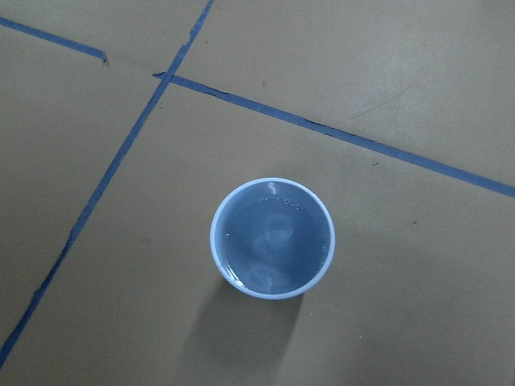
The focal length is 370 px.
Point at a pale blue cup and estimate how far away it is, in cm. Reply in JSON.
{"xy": [273, 238], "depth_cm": 31.5}
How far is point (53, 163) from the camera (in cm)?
38.4
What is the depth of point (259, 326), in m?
0.32
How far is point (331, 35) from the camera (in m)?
0.41
